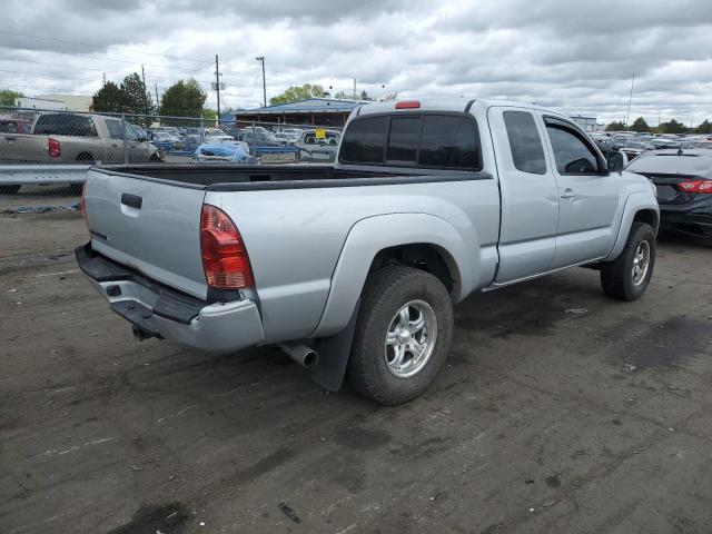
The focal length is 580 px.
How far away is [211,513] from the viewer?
8.84ft

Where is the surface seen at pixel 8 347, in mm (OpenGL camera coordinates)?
(-2723, -632, -4551)

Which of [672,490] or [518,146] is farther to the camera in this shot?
[518,146]

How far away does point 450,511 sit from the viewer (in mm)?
2732

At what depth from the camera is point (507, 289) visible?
6633 mm

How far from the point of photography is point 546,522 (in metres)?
2.66

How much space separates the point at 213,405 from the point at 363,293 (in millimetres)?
1226

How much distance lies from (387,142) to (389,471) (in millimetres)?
2947

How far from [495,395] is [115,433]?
2.41m

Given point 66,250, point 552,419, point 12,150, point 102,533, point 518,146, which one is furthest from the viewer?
point 12,150

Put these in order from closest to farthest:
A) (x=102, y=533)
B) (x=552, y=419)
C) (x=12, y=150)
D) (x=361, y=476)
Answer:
1. (x=102, y=533)
2. (x=361, y=476)
3. (x=552, y=419)
4. (x=12, y=150)

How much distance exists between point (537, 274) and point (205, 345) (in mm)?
2990

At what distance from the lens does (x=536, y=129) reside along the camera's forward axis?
4754mm

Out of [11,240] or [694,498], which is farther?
[11,240]

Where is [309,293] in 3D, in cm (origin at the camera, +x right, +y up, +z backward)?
(-25, -14, -308)

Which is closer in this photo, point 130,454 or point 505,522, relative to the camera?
point 505,522

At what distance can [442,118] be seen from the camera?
4.55m

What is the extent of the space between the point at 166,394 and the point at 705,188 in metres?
8.66

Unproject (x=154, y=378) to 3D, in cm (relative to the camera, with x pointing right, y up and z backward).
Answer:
(-142, -79, -409)

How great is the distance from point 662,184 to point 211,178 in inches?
301

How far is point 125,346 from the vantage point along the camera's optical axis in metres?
4.65

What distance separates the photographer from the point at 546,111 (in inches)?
195

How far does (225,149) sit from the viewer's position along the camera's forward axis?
16.4m
